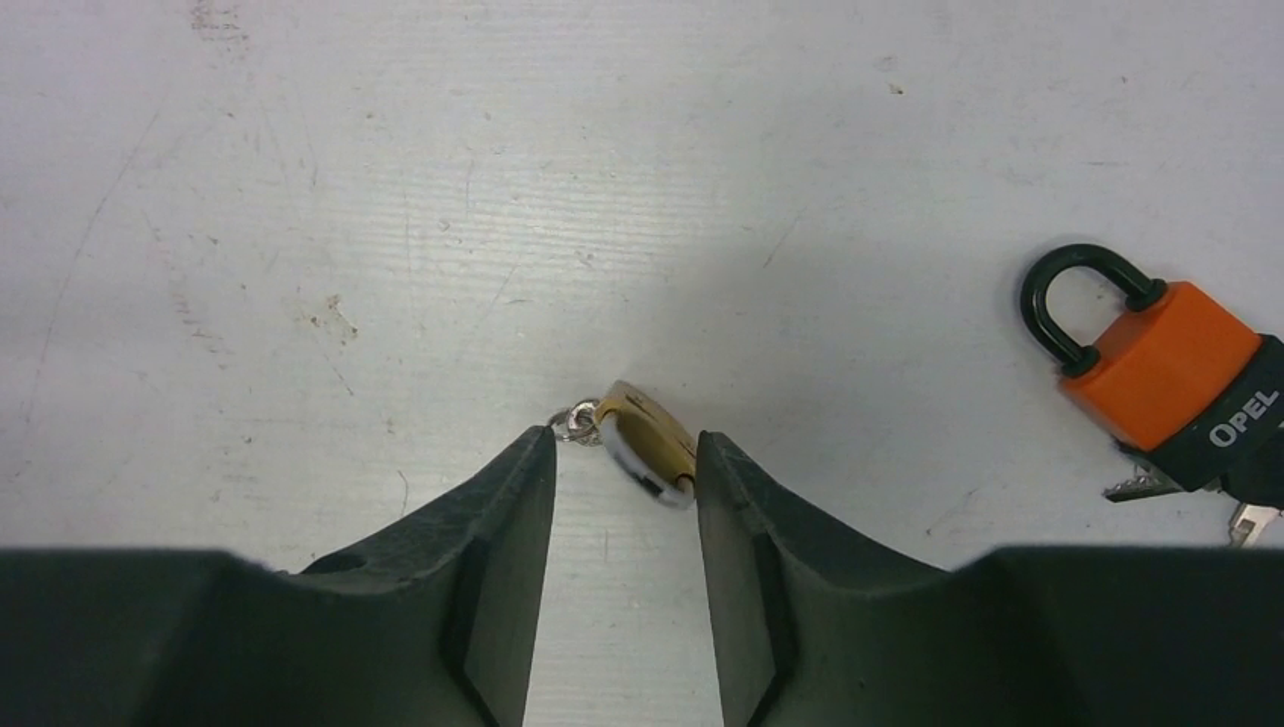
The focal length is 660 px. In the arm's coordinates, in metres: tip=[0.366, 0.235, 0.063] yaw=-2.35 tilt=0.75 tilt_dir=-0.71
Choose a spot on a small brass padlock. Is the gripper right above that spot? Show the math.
Small brass padlock: at (648, 436)
Where the gripper would land: (637, 404)
Gap right in the image ≈ 0.004 m
Gap up in the image ≈ -0.009 m
Image right, in the arm's axes = (cos(yaw), sin(yaw)) = (cos(-2.35), sin(-2.35)) = (-0.703, -0.711)
Image up, in the arm's axes = (-sin(yaw), cos(yaw)) = (0.711, -0.703)
Move = gap right × image right + gap up × image up = 0.004 × (-0.703, -0.711) + (-0.009) × (0.711, -0.703) = (-0.009, 0.003) m
Goal = tip + move = (0.366, 0.235) + (-0.009, 0.003) = (0.357, 0.238) m
Length of the move = √((-0.009)² + 0.003²) = 0.009 m
Lined up (within 0.02 m)? 0.009 < 0.02, so yes
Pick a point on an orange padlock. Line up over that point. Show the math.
Orange padlock: at (1159, 364)
Where the gripper would land: (637, 404)
Gap right in the image ≈ 0.144 m
Gap up in the image ≈ 0.015 m
Image right, in the arm's axes = (cos(yaw), sin(yaw)) = (cos(-2.35), sin(-2.35)) = (-0.703, -0.711)
Image up, in the arm's axes = (-sin(yaw), cos(yaw)) = (0.711, -0.703)
Move = gap right × image right + gap up × image up = 0.144 × (-0.703, -0.711) + 0.015 × (0.711, -0.703) = (-0.091, -0.113) m
Goal = tip + move = (0.366, 0.235) + (-0.091, -0.113) = (0.275, 0.122) m
Length of the move = √((-0.091)² + (-0.113)²) = 0.145 m
Lined up to begin with (within 0.02 m)? 0.145 ≥ 0.02, so no
